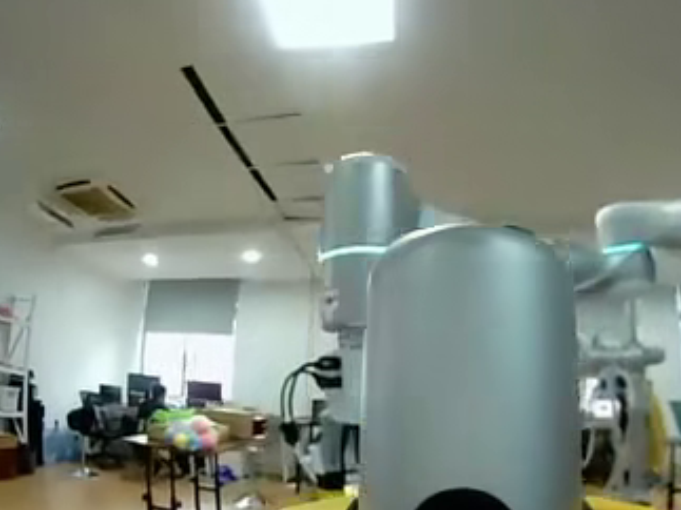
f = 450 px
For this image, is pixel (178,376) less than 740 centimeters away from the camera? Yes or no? Yes
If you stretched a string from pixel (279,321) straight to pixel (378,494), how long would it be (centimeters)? 533.6 centimeters
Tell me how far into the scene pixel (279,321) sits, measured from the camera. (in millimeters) 5310 millimeters
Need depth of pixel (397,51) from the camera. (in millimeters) 2143 millimeters
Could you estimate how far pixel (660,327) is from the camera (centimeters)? 419.8 centimeters
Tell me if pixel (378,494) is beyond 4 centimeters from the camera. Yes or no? Yes
